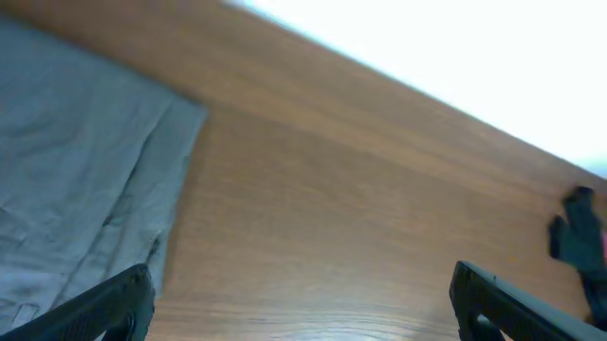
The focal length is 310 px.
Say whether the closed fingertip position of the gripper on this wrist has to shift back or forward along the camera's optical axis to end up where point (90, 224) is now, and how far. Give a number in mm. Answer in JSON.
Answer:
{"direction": "forward", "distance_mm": 180}

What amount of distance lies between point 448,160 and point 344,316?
1.073ft

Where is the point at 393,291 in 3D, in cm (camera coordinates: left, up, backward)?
(-13.2, -18.0, -45.9)

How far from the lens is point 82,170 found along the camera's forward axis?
278 mm

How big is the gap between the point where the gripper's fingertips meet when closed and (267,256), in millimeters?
307

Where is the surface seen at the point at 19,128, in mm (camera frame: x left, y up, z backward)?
(246, 37, -262)

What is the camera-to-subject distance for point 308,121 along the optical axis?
1.465 ft

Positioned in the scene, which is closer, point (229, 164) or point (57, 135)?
point (57, 135)

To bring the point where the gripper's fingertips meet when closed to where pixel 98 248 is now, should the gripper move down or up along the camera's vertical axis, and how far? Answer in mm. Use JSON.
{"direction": "down", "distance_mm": 37}

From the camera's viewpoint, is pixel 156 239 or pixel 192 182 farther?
pixel 192 182

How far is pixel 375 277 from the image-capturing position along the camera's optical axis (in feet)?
1.478

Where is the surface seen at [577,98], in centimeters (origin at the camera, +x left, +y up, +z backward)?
(-45.3, 12.0, -50.6)

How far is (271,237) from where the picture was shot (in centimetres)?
39.6

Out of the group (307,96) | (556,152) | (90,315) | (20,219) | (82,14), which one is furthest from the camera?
(556,152)

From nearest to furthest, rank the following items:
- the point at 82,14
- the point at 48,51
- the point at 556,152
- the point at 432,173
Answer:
the point at 48,51 → the point at 82,14 → the point at 432,173 → the point at 556,152

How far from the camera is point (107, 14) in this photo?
1.173 feet

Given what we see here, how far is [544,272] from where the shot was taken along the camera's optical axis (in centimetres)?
61.8

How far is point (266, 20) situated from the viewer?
44.5 centimetres

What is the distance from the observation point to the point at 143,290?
91 millimetres

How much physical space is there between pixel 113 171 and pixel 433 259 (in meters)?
0.469

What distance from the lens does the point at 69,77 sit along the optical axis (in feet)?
0.949

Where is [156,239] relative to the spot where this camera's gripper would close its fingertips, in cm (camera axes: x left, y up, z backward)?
(15.2, -3.7, -22.1)

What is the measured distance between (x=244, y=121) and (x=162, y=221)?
0.534 ft

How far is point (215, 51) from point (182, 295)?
304mm

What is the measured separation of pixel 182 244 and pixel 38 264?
0.127 meters

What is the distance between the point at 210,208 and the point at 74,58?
20.4 cm

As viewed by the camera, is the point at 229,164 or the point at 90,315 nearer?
the point at 90,315
